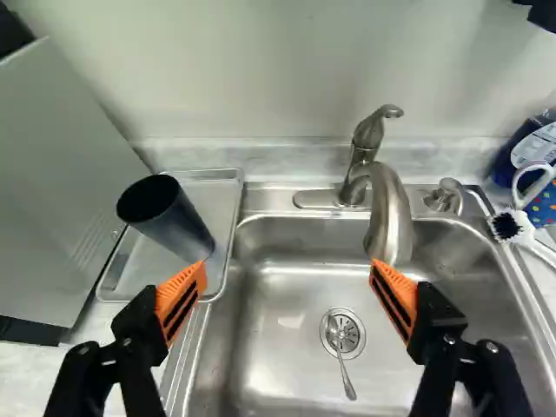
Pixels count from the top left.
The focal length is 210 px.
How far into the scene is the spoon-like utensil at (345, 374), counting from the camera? 47.1 cm
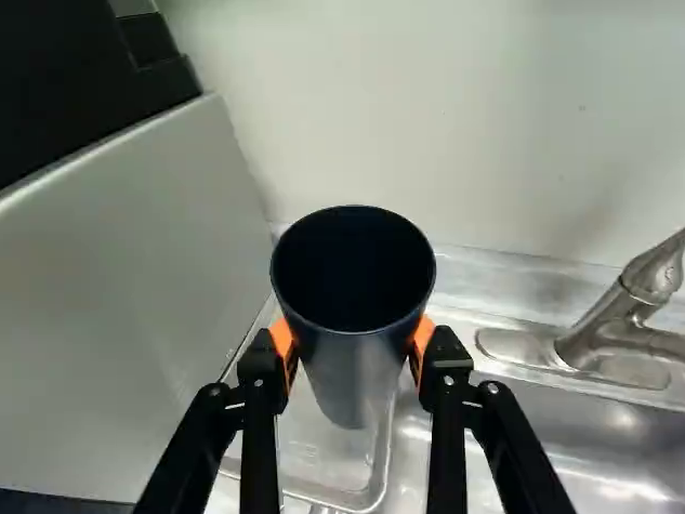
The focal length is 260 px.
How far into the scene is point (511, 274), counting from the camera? 39.5 cm
